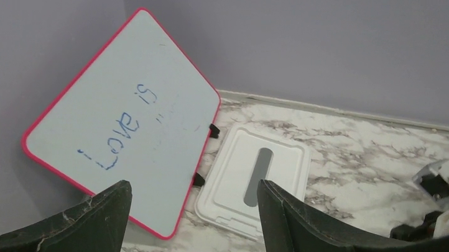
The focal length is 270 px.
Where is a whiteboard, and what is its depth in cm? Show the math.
Position in the image: (121, 130)
Endpoints: (78, 74), (192, 178)
Size in pixels = √((192 - 78)² + (178 - 74)²) = 154 px
True size ≈ 29.2 cm
Depth = focal length × true size / size in pixels = 270 × 29.2 / 154 = 51.2 cm
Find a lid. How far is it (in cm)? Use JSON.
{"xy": [258, 155], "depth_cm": 64.7}
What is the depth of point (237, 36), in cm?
68.6
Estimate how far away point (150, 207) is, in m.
0.48
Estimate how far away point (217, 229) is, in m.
0.54
